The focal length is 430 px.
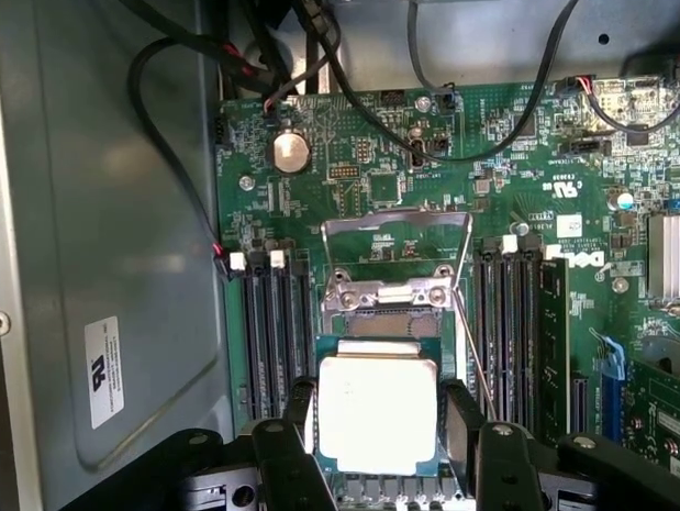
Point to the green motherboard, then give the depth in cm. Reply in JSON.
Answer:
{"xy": [382, 188], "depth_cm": 22.8}

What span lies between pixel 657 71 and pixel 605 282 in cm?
11.9

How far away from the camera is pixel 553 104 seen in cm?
22.2

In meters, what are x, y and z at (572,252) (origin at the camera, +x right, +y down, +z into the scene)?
(0.123, -0.002, 0.226)

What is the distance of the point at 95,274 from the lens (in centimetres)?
12.6

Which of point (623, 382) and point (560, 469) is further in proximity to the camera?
point (623, 382)

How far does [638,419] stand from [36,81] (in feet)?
0.883

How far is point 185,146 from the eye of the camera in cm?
19.8

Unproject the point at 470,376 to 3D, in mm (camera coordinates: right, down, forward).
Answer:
(70, 65, 231)

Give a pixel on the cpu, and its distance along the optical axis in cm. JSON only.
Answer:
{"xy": [377, 414], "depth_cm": 14.3}

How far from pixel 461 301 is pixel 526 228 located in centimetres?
5.0

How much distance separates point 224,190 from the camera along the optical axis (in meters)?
0.232

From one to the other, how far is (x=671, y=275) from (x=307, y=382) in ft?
0.633

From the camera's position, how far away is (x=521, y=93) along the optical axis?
22.2 cm

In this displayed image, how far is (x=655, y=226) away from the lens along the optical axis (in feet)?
0.715

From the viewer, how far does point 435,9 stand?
236mm

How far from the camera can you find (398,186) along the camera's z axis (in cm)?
22.8

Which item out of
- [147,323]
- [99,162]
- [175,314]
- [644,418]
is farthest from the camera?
[644,418]

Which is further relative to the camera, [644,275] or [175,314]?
[644,275]
